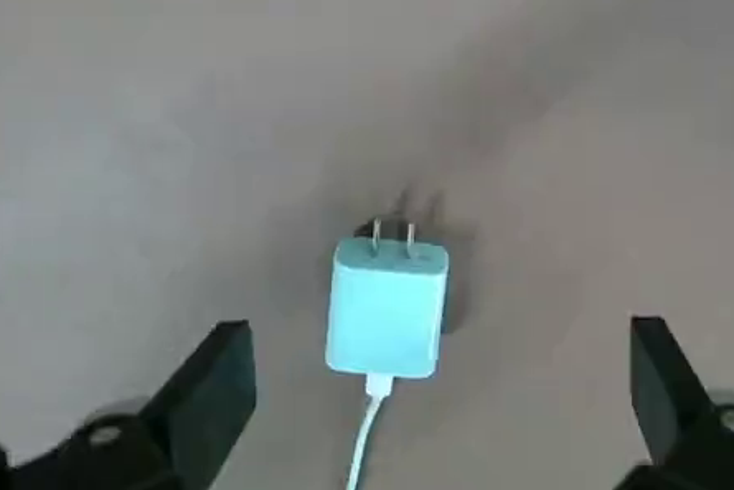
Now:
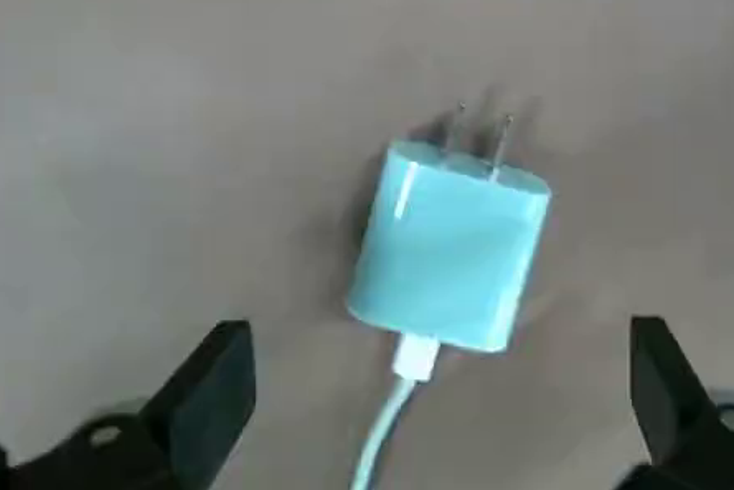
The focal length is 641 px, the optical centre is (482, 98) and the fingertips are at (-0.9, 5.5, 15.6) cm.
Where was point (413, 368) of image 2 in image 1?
[378, 391]
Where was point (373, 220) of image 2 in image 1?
[333, 298]
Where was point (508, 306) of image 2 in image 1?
[434, 345]
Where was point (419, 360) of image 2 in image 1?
[381, 387]
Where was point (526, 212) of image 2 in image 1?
[432, 286]
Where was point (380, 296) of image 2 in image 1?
[344, 352]
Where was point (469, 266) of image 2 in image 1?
[401, 325]
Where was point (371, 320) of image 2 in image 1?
[342, 368]
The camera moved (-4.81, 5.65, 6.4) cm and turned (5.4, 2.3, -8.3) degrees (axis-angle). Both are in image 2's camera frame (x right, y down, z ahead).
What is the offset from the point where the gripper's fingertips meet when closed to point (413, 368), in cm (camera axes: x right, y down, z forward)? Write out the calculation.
Same point in image 1: (378, 391)
Lens distortion: small
Without the rotation = (378, 391) rotated by (-5.4, -2.3, 8.3) degrees = (297, 449)
Shift in x = 297 - 413 = -116 px
Pixels from centre = 297 - 482 = -185 px
Depth = (focal length · move right - pixels from centre · move ahead) / shift = (641 · (-4.81) - (-185) · 6.4) / (-116) = (-3083.21 - (-1184)) / (-116) = -1899.21 / (-116) = 16.4 cm
Right of the camera = (x - centre x) · depth / focal length = (413 - 482) · 16.4 / 641 = -1.8 cm
Down from the camera = (y - centre y) · depth / focal length = (368 - 98) · 16.4 / 641 = 6.9 cm
From the fingertips = (right, down, depth) - fingertips = (-1.8, 6.9, 16.4) - (-0.9, 5.5, 15.6) = (-0.9, 1.4, 0.8) cm
Would the fingertips close on that exact spot? maybe
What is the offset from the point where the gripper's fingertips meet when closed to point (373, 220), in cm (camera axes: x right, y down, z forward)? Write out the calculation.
Same point in image 1: (333, 298)
Lens distortion: small
Without the rotation = (333, 298) rotated by (-5.4, -2.3, 8.3) degrees = (267, 342)
Shift in y = 342 - 220 = 122 px
Pixels from centre = 342 - 98 = 244 px
Depth = (focal length · move down - pixels from centre · move ahead) / shift = (641 · 5.65 - 244 · 6.4) / 122 = (3621.65 - 1561.6) / 122 = 2060.05 / 122 = 16.9 cm
Right of the camera = (x - centre x) · depth / focal length = (373 - 482) · 16.9 / 641 = -2.9 cm
Down from the camera = (y - centre y) · depth / focal length = (220 - 98) · 16.9 / 641 = 3.2 cm
From the fingertips = (right, down, depth) - fingertips = (-2.9, 3.2, 16.9) - (-0.9, 5.5, 15.6) = (-2.0, -2.3, 1.3) cm
Would the fingertips close on that exact spot? no
